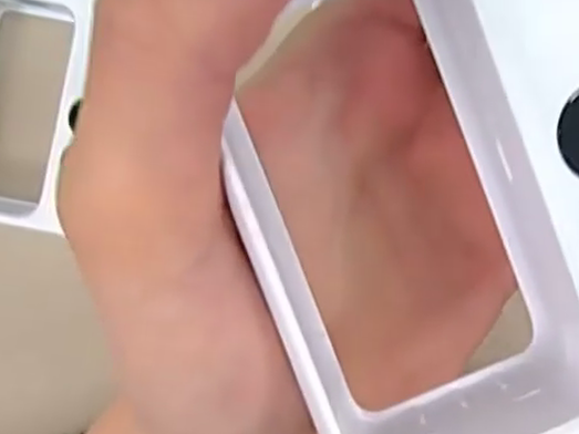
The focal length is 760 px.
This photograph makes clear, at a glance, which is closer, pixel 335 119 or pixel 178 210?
pixel 178 210

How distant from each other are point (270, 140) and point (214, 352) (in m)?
0.037

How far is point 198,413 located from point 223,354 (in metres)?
0.011

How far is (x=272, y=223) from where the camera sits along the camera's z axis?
4.78 inches

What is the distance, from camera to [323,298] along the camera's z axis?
134 mm

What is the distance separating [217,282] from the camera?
0.352ft

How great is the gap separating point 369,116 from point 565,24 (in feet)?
0.135

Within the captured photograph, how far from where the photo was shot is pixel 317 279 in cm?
13.4

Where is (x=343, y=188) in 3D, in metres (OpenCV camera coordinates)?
(0.010, -0.005, 0.137)

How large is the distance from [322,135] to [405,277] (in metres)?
0.034

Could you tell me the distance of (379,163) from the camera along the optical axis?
0.457 feet

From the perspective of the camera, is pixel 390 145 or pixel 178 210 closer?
pixel 178 210

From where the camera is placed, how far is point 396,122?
0.135 m

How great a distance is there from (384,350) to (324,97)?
0.049 meters

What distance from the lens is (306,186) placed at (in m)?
0.132

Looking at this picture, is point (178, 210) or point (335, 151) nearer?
point (178, 210)

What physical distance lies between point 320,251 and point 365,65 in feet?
0.110

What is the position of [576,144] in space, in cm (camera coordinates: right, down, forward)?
(4.0, -1.0, 10.2)

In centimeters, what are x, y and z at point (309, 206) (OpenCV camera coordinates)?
(0.4, -0.2, 13.3)

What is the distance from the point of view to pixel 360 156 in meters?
0.137

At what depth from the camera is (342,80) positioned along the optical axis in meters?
0.128
